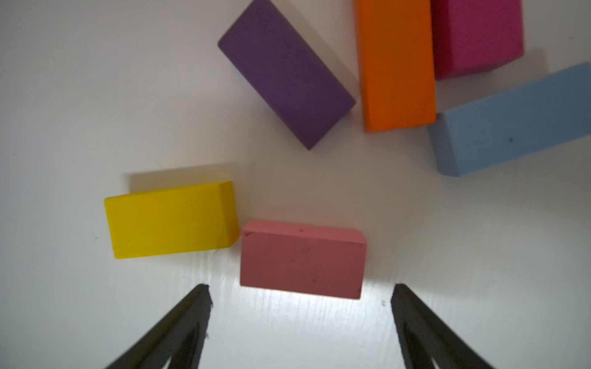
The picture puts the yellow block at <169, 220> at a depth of 10 cm.
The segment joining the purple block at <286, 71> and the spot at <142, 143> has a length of 8 cm.
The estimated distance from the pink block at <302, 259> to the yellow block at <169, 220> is 7 cm.
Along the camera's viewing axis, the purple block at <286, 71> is 9 cm out.
